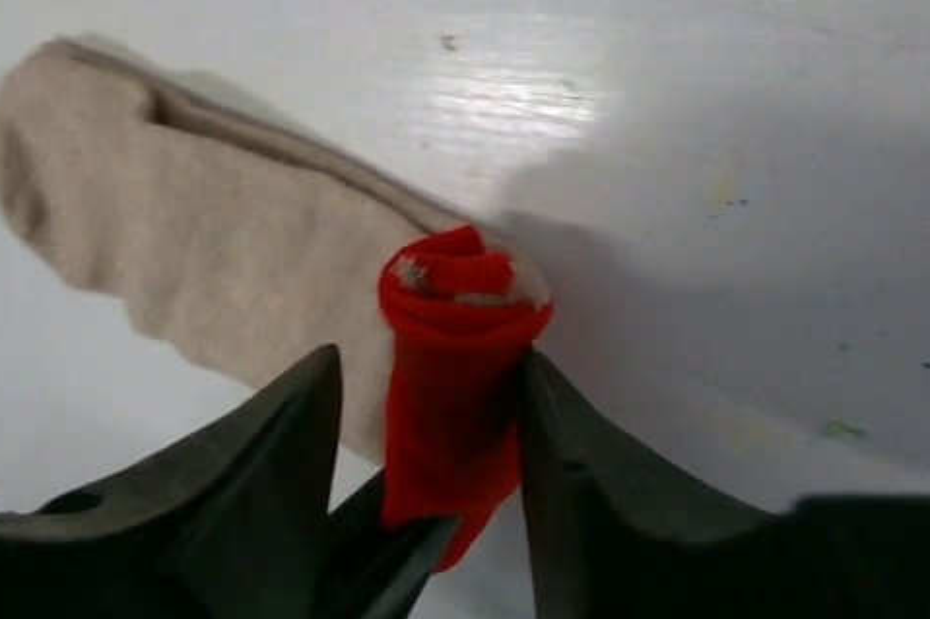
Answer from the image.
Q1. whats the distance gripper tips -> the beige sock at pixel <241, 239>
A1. 2.8 in from the fingertips.

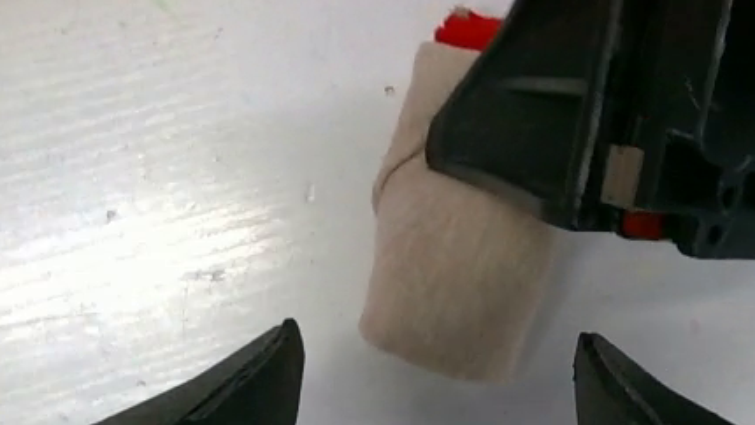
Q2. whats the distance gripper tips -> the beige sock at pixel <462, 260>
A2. 1.0 in from the fingertips.

